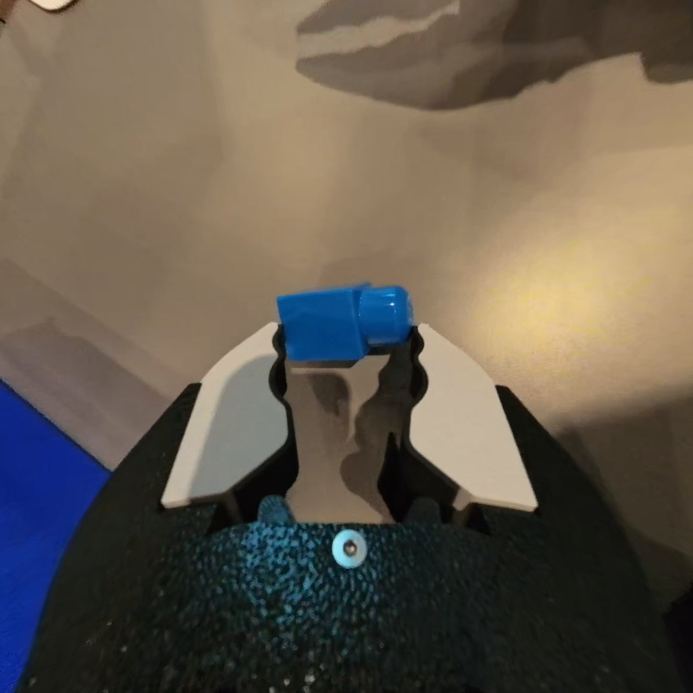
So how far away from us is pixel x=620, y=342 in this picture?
It's roughly 13.4cm from the lens.

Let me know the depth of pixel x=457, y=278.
Pixel x=457, y=278 sits about 15.2cm away.

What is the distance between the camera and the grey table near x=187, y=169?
The grey table near x=187, y=169 sits about 19.4cm away.

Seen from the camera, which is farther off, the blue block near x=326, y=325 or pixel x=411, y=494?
pixel x=411, y=494

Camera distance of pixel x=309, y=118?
About 17.5cm from the camera.

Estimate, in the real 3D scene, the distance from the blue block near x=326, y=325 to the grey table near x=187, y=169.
16.1cm or so.

